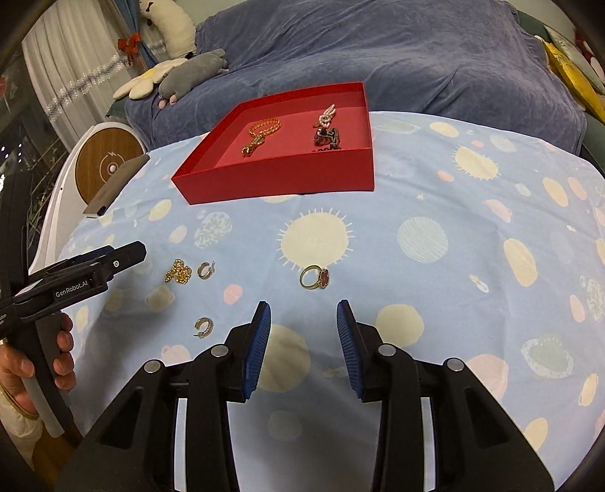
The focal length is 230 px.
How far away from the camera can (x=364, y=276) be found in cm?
17.5

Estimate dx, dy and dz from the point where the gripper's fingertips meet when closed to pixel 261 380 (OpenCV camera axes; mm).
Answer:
(-30, 58, 13)

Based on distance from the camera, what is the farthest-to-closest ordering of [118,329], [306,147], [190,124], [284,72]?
1. [190,124]
2. [284,72]
3. [306,147]
4. [118,329]

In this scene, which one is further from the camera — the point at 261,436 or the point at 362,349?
the point at 261,436

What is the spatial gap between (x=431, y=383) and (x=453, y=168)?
24.5 cm

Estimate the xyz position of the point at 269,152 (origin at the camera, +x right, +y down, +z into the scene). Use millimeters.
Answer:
(-48, -137, 320)

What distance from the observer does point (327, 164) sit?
20.5cm

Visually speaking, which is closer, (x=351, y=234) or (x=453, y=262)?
(x=453, y=262)

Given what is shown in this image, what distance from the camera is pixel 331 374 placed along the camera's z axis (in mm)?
136

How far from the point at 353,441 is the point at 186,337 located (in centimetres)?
15.7

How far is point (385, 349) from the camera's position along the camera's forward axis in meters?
0.075

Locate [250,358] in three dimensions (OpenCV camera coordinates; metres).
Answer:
(-0.019, 0.042, 0.077)

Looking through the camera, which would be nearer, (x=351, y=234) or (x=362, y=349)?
(x=362, y=349)

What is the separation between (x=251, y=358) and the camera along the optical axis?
0.258 ft

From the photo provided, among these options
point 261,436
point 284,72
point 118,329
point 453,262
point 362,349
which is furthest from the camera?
point 284,72

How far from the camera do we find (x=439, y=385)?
61 millimetres

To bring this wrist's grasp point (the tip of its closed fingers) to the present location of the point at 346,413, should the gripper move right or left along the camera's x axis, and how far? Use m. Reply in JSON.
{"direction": "right", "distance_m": 0.026}

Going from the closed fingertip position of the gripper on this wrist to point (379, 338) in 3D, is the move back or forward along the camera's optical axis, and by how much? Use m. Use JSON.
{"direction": "back", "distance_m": 0.043}

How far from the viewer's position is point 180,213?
285 millimetres

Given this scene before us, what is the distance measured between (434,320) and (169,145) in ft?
2.056

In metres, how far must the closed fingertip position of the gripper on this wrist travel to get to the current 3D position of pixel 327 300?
0.044

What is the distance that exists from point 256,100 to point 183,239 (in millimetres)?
299

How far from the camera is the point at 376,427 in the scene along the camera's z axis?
10.7 centimetres

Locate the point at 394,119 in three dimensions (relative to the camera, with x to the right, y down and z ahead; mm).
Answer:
(143, -197, 305)

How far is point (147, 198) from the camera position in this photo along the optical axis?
34.4 centimetres

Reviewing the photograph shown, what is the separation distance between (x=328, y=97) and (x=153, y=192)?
353 millimetres

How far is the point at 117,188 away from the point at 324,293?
552mm
